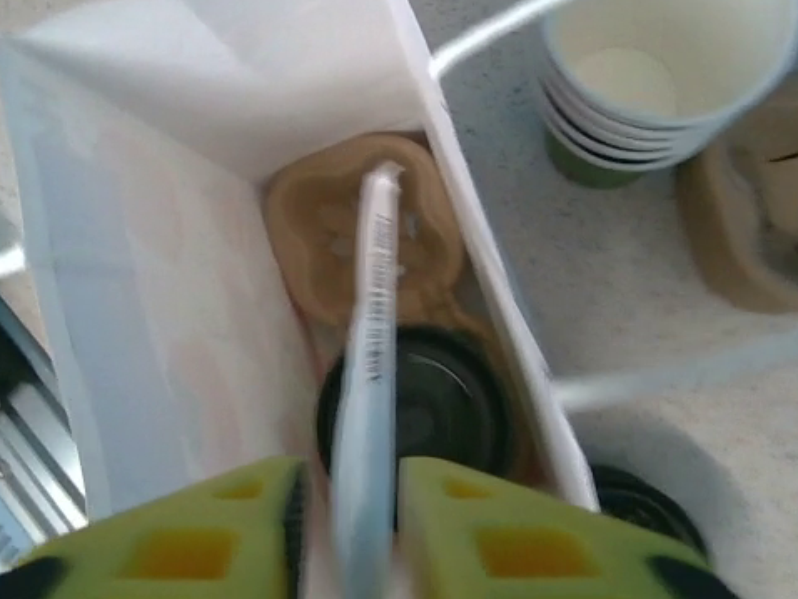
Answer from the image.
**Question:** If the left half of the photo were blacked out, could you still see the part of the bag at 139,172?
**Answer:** No

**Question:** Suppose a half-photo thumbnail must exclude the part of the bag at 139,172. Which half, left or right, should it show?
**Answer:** Right

